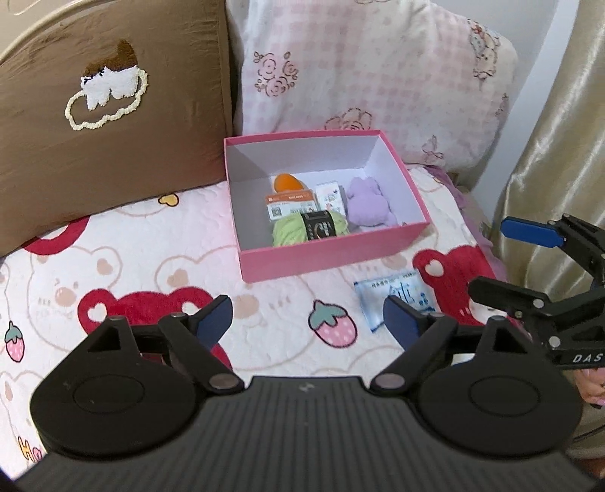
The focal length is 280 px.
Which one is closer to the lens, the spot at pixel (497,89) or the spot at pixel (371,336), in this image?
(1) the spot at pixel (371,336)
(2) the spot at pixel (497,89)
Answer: 1
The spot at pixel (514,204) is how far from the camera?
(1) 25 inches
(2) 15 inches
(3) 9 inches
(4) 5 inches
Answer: 1
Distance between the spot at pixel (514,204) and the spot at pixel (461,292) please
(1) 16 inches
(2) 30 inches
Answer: 1
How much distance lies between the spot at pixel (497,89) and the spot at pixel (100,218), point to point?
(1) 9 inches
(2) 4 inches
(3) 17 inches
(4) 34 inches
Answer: 4
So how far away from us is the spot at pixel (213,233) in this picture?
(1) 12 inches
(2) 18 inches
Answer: 2
